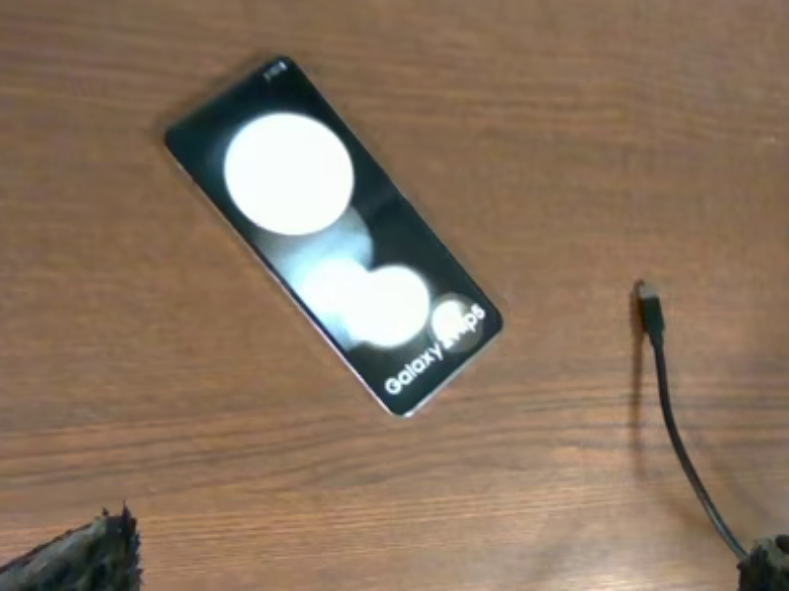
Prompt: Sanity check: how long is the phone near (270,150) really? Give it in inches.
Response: approximately 6.5 in

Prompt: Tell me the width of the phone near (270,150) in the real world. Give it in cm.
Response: approximately 7.0 cm

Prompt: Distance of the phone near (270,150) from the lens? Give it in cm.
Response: approximately 29.5 cm

